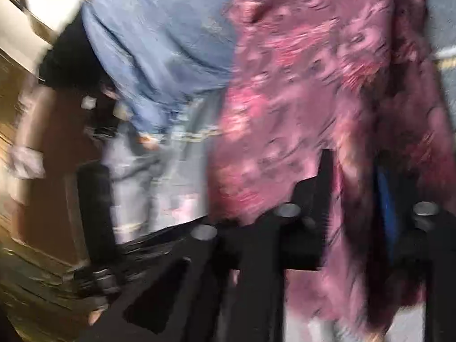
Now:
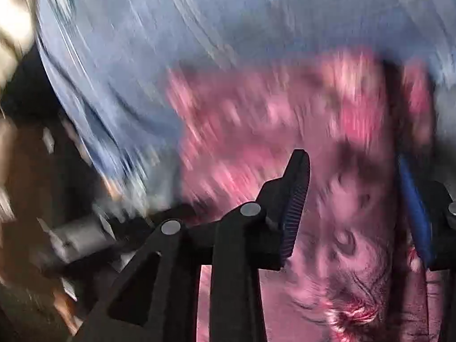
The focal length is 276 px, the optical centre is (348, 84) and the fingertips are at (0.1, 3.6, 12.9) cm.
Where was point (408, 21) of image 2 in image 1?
out of view
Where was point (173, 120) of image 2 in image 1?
[227, 49]
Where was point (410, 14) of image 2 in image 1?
out of view
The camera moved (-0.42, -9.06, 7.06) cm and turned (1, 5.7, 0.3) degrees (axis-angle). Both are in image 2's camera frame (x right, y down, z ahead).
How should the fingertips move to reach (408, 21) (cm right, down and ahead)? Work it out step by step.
Match in image 1: out of view, so can't triangulate
Estimated depth ~ 14.3 cm
Right of the camera ~ 3.3 cm
Down from the camera ~ -3.4 cm
Offset = (right, down, depth) - fingertips = (3.3, -3.4, 14.3) - (0.1, 3.6, 12.9) = (3.2, -7.0, 1.4) cm
Between the fingers? no
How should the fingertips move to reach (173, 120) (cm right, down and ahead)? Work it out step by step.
Match in image 1: (227, 49)
Lens distortion: too large to triangulate
Estimated depth ~ 28.5 cm
Right of the camera ~ -21.2 cm
Down from the camera ~ 4.4 cm
Offset = (right, down, depth) - fingertips = (-21.2, 4.4, 28.5) - (0.1, 3.6, 12.9) = (-21.3, 0.8, 15.6) cm
Between the fingers? no
